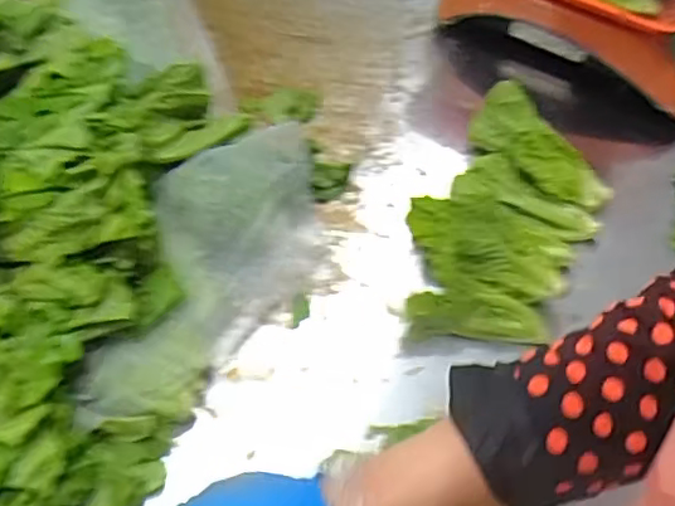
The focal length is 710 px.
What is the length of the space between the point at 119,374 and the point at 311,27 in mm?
452

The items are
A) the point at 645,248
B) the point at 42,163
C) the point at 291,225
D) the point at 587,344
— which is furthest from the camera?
the point at 645,248

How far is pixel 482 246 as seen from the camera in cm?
56.4

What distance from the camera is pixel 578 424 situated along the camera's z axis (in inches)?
13.02

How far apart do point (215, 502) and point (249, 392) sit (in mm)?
187

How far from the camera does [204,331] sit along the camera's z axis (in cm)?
53.5

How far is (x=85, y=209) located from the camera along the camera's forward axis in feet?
1.489

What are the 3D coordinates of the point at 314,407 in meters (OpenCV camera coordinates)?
(-0.017, 0.116, 0.535)

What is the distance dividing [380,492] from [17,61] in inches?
14.43

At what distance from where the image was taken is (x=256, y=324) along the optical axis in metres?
0.573

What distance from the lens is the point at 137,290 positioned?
0.501 m

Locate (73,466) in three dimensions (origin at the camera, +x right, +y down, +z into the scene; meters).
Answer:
(-0.168, 0.136, 0.453)

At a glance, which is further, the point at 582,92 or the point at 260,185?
the point at 582,92

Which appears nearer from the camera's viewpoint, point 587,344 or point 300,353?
point 587,344

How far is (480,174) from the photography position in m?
0.651

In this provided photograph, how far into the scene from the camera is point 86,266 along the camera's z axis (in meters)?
0.465

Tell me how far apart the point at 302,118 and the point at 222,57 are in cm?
10.8

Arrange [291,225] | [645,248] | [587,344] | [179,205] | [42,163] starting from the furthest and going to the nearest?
1. [645,248]
2. [291,225]
3. [179,205]
4. [42,163]
5. [587,344]

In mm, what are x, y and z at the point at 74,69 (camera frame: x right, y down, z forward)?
(-185, -129, 501)

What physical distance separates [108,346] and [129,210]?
0.319 ft

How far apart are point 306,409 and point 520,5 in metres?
0.448

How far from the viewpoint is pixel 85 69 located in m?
0.506

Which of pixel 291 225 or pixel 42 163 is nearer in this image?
pixel 42 163
